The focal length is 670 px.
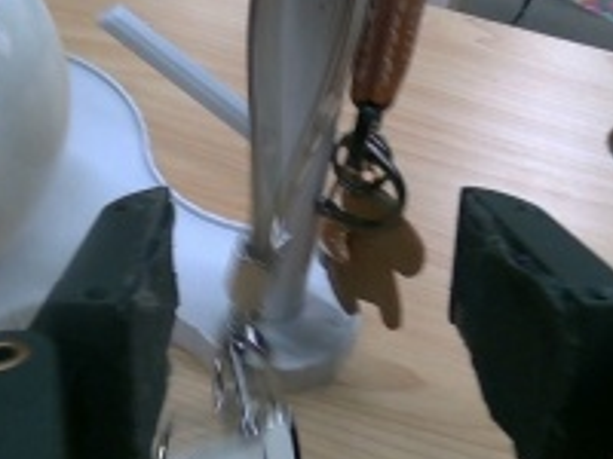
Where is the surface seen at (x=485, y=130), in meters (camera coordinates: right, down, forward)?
(0.083, -0.047, 0.317)

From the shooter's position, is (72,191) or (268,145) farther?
(72,191)

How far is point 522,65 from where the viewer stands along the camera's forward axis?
0.36 m

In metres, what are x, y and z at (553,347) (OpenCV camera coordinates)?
(0.027, 0.013, 0.075)

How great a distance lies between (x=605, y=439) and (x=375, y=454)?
13.5cm

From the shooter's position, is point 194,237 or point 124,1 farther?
point 124,1

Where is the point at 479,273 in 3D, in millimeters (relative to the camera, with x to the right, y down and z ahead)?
(23, 6, 92)

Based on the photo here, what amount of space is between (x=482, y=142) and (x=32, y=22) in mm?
207

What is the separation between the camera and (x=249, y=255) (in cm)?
17.5

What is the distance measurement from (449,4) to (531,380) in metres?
1.59

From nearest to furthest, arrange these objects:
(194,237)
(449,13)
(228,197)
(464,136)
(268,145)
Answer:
(268,145), (194,237), (228,197), (464,136), (449,13)

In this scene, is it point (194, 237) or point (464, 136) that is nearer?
point (194, 237)

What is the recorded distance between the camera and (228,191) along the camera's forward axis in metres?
0.27

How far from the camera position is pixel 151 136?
28.6 centimetres

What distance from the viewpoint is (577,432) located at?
0.08 meters

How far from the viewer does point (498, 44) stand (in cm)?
37.0

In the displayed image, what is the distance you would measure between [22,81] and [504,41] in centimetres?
28.4

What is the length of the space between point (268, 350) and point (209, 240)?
0.05m

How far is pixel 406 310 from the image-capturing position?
242 millimetres

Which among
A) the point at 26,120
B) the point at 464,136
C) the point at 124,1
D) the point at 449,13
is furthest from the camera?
the point at 449,13

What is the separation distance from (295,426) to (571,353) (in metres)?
0.14

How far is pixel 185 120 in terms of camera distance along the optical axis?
0.971ft

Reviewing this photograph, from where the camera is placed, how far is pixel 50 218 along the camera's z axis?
9.13 inches
